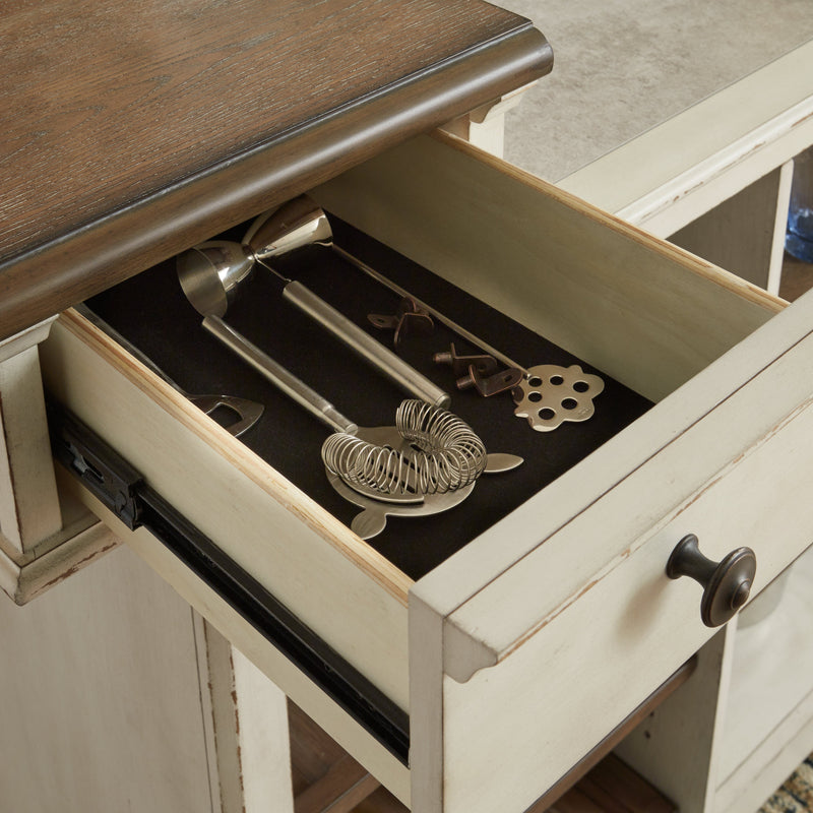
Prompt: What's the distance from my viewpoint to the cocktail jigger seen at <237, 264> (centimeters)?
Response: about 108.8 cm

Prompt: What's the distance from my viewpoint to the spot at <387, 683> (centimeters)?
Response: about 81.7 cm

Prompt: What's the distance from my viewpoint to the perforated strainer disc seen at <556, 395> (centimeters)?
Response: about 101.1 cm

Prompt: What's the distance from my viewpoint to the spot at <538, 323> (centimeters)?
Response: about 105.5 cm

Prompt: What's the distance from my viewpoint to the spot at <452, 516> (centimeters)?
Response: about 94.4 cm

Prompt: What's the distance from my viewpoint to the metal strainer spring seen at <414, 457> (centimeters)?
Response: about 96.5 cm

